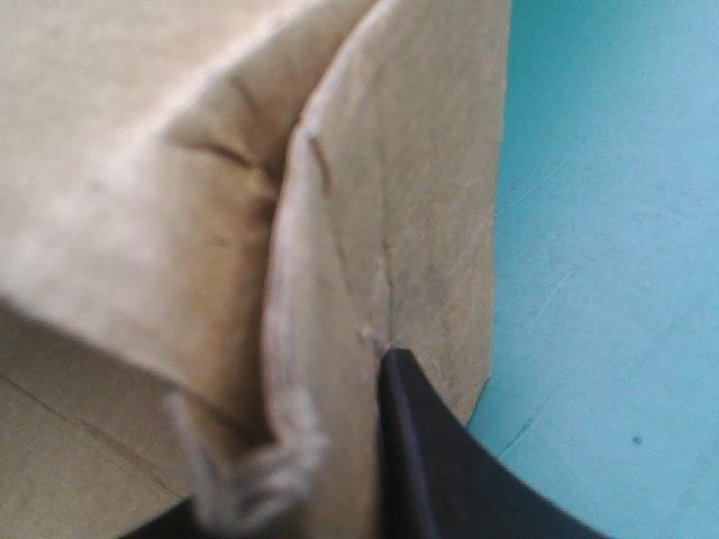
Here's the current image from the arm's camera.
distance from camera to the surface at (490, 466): 8 cm
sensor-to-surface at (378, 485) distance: 9 cm
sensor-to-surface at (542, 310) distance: 22 cm
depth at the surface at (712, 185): 22 cm
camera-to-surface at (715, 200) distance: 22 cm
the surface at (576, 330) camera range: 21 cm
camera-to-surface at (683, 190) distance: 22 cm
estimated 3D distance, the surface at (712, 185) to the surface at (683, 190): 1 cm
